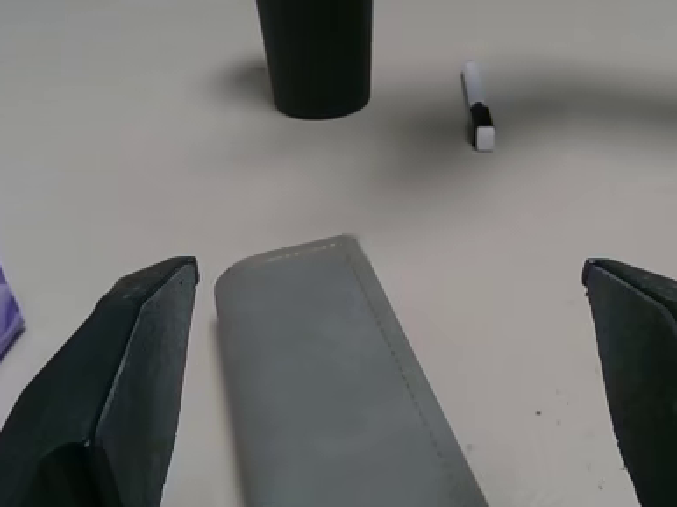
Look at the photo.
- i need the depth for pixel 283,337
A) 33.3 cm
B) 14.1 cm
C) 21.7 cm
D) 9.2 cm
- C
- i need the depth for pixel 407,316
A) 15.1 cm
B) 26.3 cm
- B
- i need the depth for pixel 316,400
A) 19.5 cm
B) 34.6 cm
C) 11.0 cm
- A
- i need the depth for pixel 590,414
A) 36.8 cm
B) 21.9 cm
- B
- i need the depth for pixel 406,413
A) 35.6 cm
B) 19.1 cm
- B
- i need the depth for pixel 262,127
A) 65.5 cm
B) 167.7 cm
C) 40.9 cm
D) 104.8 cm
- C
